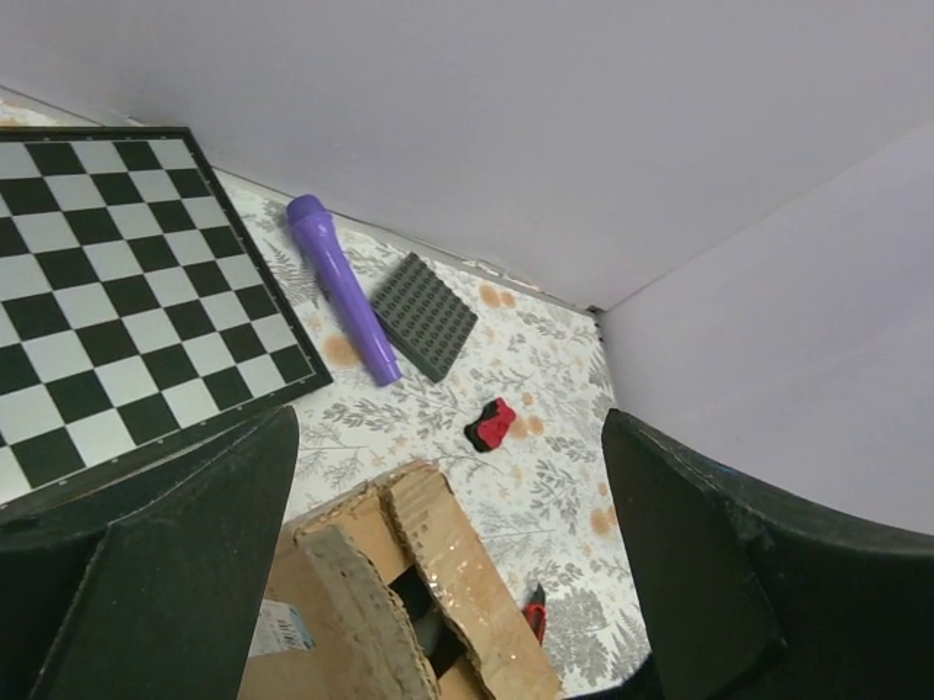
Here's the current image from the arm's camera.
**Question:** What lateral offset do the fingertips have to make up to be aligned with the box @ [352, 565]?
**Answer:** 4.6 centimeters to the left

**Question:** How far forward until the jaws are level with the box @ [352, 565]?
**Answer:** 1.1 centimeters

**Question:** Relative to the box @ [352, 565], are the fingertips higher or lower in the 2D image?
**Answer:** higher

